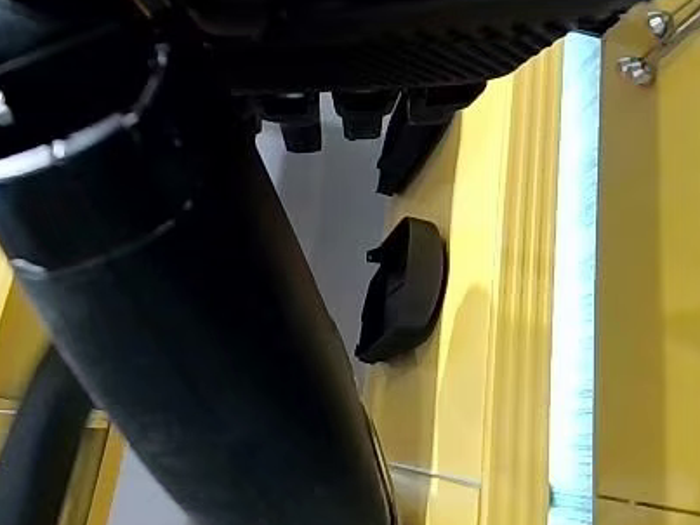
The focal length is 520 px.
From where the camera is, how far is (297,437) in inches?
3.31

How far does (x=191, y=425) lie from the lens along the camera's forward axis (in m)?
0.075

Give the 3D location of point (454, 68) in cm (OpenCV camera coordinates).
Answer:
(1.4, -2.7, 7.5)

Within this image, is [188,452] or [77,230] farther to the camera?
[188,452]

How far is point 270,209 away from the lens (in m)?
0.076

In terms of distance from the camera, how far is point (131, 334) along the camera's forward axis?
0.066 m

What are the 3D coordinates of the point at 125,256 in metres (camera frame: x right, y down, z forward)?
(-0.026, -0.001, 0.060)

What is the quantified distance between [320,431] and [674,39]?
948 mm

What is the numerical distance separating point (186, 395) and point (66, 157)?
0.118 ft

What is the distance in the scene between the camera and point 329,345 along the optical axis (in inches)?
3.48

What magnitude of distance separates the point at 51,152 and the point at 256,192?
0.088 feet

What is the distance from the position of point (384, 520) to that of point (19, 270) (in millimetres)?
85

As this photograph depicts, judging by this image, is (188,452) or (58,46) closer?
(58,46)

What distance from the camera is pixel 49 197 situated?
5.5 centimetres

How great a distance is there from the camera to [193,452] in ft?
0.257

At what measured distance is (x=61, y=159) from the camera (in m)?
0.053

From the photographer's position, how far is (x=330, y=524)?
0.096 metres

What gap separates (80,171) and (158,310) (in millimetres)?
19

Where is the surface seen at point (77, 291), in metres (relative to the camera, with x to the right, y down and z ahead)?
(-0.033, 0.003, 0.061)

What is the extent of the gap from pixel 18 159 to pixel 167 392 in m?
0.035
